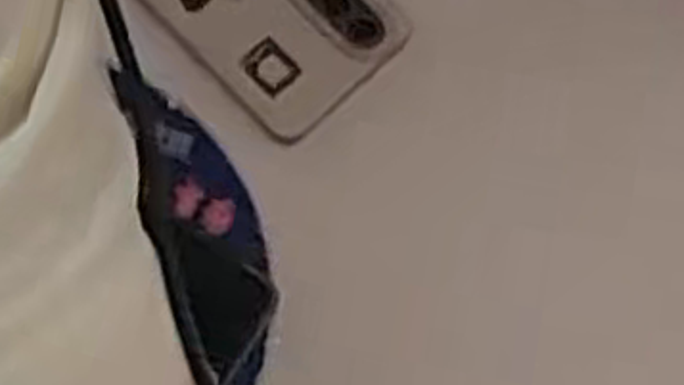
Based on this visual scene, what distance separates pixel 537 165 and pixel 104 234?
40.2 centimetres

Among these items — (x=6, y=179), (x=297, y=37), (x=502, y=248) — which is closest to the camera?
(x=6, y=179)

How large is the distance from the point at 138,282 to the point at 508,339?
373 mm

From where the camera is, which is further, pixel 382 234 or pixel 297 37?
pixel 382 234

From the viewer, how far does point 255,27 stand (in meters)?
0.581

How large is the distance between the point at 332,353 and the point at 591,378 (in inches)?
5.01

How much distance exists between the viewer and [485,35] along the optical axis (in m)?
0.734

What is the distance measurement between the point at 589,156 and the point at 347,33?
0.625ft

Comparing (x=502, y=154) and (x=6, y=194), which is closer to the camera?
(x=6, y=194)

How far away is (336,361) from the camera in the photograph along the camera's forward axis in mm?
712

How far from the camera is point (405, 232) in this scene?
0.726 metres

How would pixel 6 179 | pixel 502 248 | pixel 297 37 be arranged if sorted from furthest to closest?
pixel 502 248
pixel 297 37
pixel 6 179

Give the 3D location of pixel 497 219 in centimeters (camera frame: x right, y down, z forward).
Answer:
(7.9, 1.3, 72.4)

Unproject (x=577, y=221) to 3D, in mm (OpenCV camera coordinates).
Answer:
(118, 14, 716)

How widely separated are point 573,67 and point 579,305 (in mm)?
122

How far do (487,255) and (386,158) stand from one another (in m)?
0.072

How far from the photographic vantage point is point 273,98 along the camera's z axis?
576mm

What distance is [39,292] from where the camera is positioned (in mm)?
328

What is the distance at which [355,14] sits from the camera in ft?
1.917

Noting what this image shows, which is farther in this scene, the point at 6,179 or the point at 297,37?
the point at 297,37

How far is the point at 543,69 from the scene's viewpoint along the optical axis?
72.9 cm

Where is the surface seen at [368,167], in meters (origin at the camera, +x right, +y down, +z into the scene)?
(0.014, -0.013, 0.727)

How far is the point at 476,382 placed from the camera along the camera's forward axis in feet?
2.319
